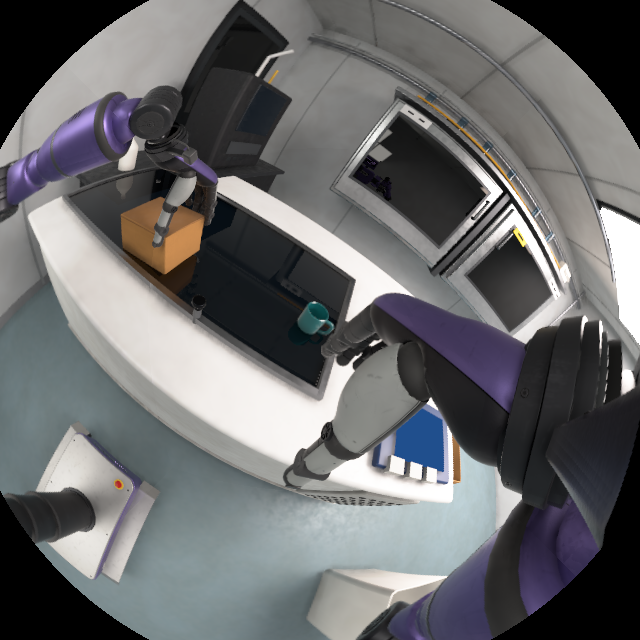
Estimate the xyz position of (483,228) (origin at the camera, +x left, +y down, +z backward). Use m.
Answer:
(-1.834, -1.026, -1.820)

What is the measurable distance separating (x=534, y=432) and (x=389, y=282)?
1.405m

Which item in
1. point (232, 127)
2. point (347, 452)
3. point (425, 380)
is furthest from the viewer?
point (232, 127)

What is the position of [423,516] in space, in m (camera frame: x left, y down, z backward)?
(-0.948, 1.800, -1.261)

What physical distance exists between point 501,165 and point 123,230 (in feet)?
11.389

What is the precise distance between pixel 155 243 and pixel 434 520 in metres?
2.737

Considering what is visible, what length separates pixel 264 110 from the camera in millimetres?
1012

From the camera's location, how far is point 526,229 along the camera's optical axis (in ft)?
4.893

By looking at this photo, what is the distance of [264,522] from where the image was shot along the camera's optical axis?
0.840 metres

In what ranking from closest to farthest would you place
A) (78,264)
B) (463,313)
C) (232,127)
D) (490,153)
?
(78,264) < (232,127) < (490,153) < (463,313)

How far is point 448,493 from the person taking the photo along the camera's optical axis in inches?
21.53

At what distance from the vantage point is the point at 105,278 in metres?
0.394

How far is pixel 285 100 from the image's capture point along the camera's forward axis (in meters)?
1.068

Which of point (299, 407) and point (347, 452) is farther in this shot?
point (299, 407)

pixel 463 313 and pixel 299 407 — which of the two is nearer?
pixel 299 407

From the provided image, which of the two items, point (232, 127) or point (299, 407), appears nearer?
point (299, 407)

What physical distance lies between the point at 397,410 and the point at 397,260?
9.858 feet

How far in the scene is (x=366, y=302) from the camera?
3.373ft

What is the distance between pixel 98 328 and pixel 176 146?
1.451 ft

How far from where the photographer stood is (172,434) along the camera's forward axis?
35.87 inches

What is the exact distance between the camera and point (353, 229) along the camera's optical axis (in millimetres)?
2711

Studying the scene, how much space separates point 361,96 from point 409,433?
3160 millimetres

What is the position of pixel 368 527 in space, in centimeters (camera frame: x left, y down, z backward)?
(-35.3, 151.0, -105.2)
